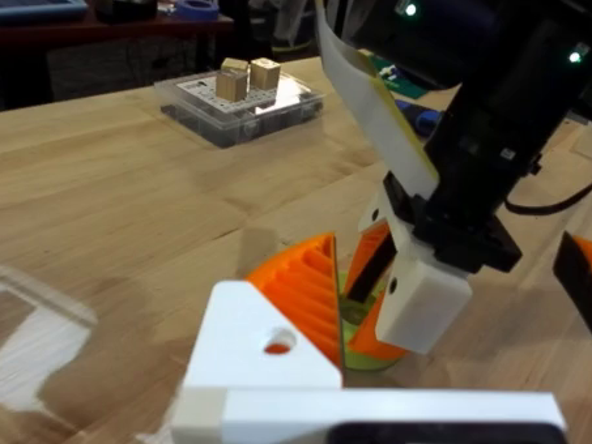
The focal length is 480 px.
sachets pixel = Sachets not visible.
